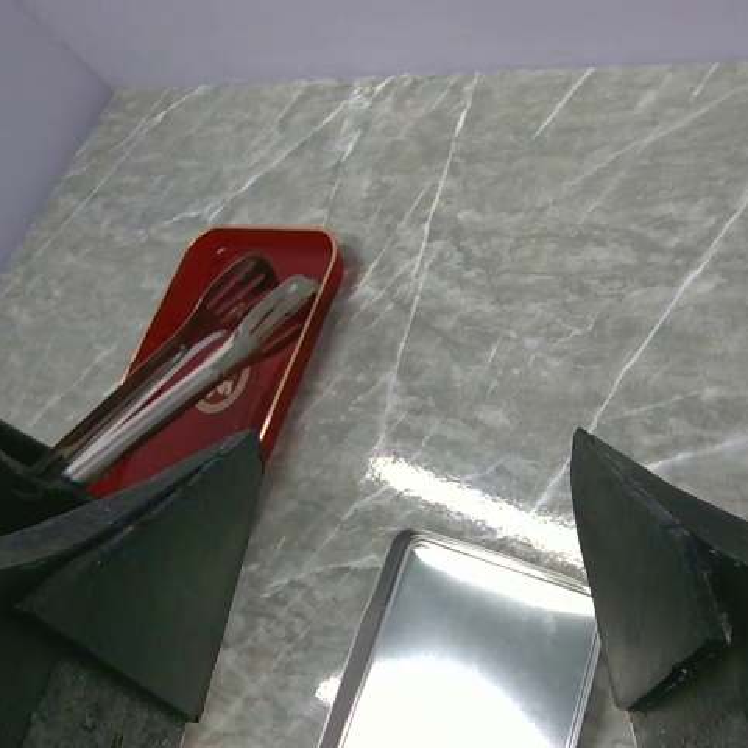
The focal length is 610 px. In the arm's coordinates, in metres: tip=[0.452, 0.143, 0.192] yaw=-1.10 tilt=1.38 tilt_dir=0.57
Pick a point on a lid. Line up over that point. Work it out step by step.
Lid: at (469, 655)
Where the gripper would land: (592, 565)
Offset right in the picture ≈ -0.066 m
Offset up in the picture ≈ -0.038 m
Picture right, in the arm's axes = (cos(yaw), sin(yaw)) = (cos(-1.10), sin(-1.10)) = (0.454, -0.891)
Picture up, in the arm's axes = (-sin(yaw), cos(yaw)) = (0.891, 0.454)
Move = offset right * picture right + offset up * picture up = -0.066 * (0.454, -0.891) + (-0.038) * (0.891, 0.454) = (-0.064, 0.042) m
Goal = tip + move = (0.452, 0.143) + (-0.064, 0.042) = (0.388, 0.185) m
Length of the move = sqrt((-0.064)^2 + 0.042^2) = 0.077 m
Lined up before the move (within 0.02 m)? 0.077 >= 0.02, so no
